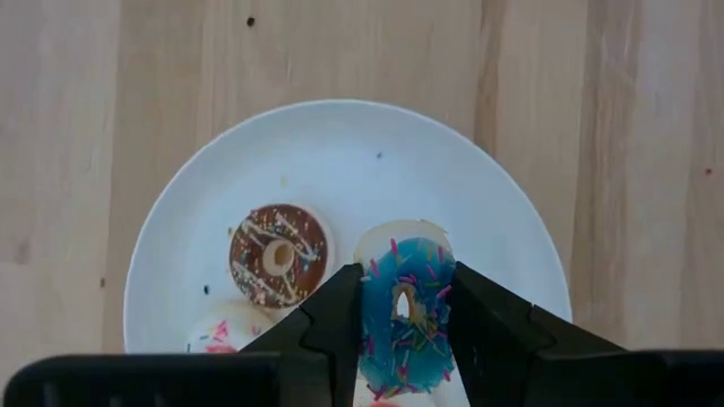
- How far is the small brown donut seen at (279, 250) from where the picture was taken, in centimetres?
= 16.0
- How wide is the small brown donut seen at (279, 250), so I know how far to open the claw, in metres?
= 0.044
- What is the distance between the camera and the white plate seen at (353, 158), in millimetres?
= 175
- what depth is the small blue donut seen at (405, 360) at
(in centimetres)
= 9.7
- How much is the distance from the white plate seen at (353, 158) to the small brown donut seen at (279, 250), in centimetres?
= 5.4
